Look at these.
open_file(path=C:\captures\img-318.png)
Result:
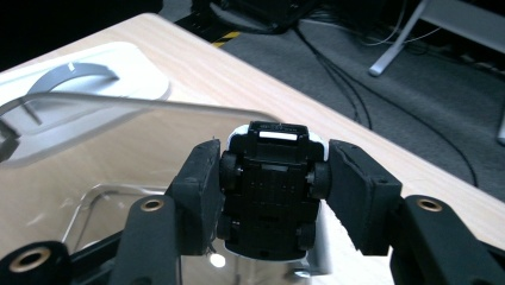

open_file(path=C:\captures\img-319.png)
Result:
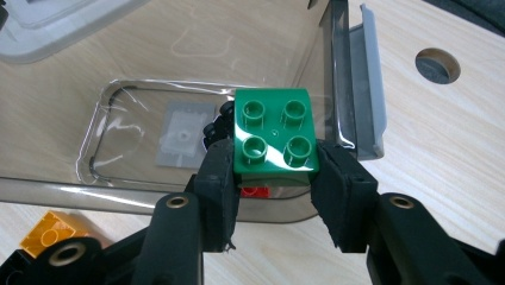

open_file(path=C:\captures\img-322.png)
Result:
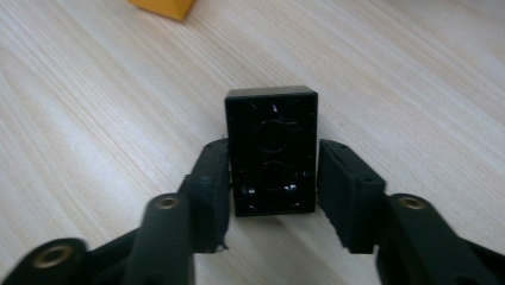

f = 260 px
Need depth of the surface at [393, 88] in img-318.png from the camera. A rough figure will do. about 155 cm
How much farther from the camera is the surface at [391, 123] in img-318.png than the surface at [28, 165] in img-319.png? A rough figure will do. 112 cm
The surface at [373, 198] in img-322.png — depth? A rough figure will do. about 7 cm
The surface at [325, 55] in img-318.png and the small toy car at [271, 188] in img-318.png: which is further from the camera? the surface at [325, 55] in img-318.png
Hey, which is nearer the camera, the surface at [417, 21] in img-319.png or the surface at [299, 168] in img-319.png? the surface at [299, 168] in img-319.png
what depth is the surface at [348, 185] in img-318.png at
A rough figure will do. about 8 cm
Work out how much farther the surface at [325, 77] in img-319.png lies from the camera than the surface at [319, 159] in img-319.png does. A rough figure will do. about 5 cm
